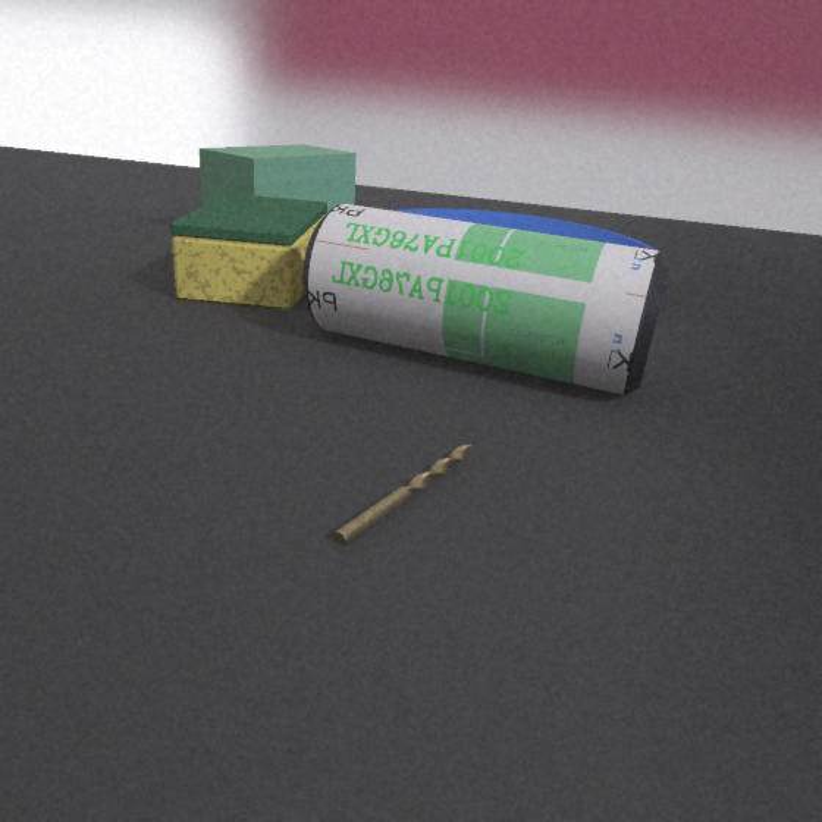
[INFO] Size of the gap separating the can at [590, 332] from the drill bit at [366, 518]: 2.2 inches
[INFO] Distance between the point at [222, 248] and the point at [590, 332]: 6.7 inches
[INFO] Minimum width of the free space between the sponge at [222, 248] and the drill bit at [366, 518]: 5.6 inches
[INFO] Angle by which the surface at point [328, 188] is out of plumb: 0 degrees
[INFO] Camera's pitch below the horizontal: 26 degrees
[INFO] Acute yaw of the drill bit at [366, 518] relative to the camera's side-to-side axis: 54 degrees
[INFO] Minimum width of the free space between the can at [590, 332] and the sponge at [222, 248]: 0.9 inches
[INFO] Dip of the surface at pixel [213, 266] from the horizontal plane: 90 degrees
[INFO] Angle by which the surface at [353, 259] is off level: 64 degrees
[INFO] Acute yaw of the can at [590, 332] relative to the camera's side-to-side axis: 22 degrees
